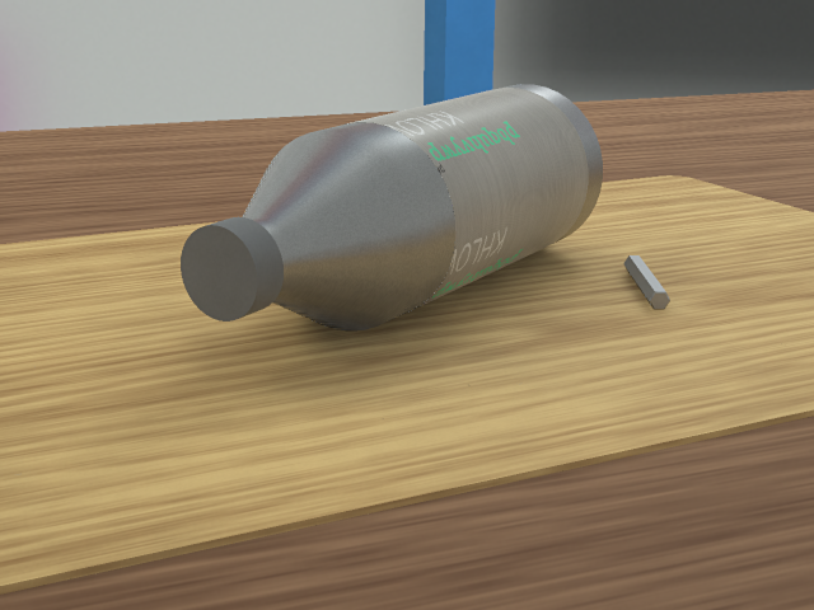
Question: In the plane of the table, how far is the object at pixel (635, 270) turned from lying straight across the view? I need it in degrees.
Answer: 89°.

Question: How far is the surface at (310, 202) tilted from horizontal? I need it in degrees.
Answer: 40°.

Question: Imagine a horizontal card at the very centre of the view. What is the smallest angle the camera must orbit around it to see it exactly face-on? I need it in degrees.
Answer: 73°.

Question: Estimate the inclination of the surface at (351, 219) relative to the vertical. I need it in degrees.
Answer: 26°.

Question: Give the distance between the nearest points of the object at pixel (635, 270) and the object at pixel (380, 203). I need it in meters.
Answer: 0.027 m.

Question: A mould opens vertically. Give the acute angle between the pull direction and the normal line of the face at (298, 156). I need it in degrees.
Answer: 31°.

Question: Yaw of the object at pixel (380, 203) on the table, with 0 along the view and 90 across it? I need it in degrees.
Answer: 32°.

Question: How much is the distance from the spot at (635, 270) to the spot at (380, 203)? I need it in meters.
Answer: 0.138 m.

